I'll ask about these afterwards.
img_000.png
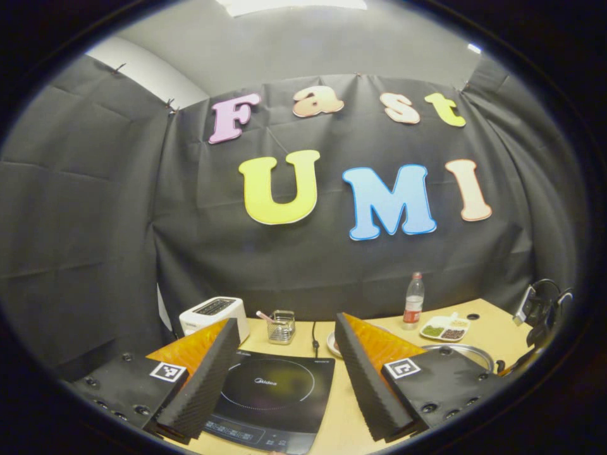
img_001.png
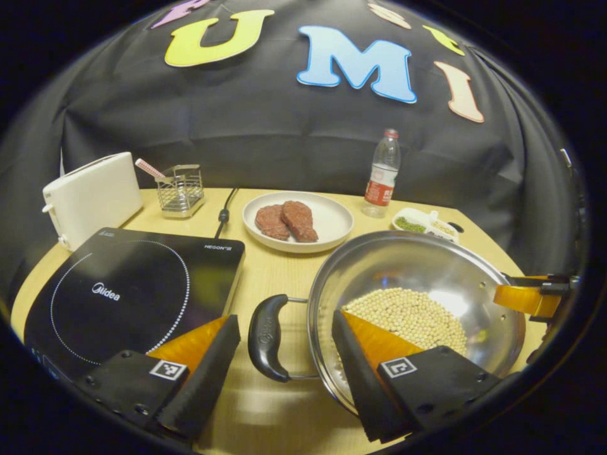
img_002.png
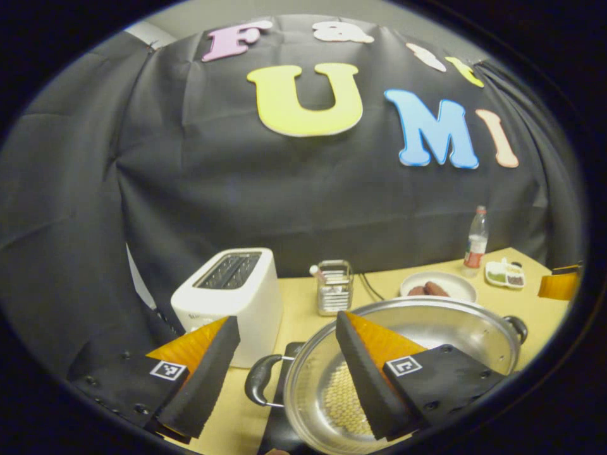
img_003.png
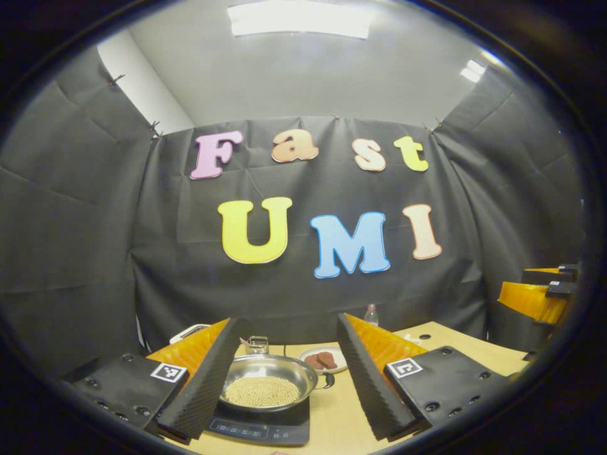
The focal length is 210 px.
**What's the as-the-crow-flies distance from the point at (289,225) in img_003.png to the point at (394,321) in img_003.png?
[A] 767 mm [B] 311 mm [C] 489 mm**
[A] 767 mm

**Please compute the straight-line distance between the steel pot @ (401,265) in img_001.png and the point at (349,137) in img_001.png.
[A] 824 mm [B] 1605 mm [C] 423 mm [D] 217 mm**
[C] 423 mm

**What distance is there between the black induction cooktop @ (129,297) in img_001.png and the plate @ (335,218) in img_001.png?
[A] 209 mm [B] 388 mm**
[B] 388 mm

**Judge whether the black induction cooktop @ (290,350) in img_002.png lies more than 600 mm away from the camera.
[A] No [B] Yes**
[A] No

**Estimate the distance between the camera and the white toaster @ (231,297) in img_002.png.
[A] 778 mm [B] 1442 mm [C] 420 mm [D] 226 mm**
[D] 226 mm

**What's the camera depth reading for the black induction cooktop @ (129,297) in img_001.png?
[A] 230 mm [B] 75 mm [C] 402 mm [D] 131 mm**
[D] 131 mm

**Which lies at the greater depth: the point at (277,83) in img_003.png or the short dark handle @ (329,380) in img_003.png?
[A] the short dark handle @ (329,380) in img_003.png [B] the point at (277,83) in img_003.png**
[B] the point at (277,83) in img_003.png

